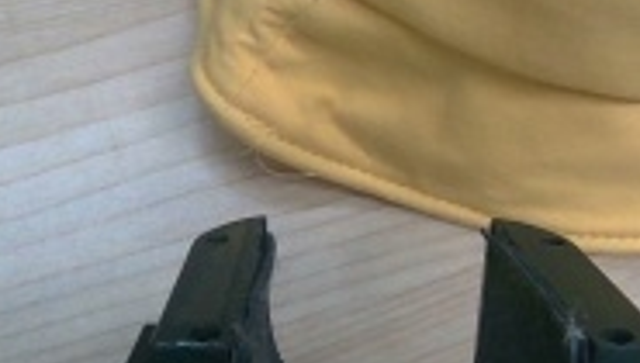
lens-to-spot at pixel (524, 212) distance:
6.6in
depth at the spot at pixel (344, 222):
6.8in
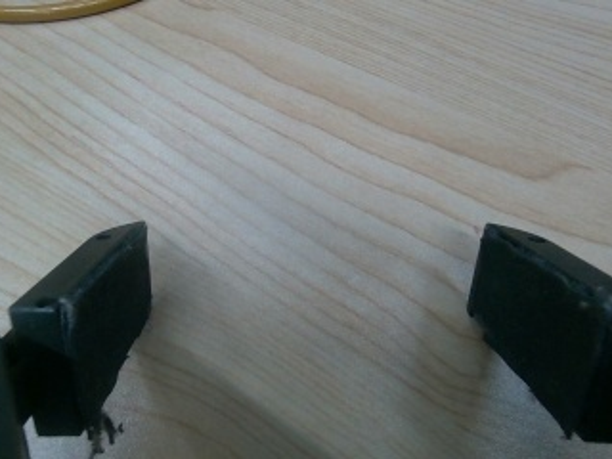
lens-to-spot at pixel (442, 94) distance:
5.5in
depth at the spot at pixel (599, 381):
2.5in
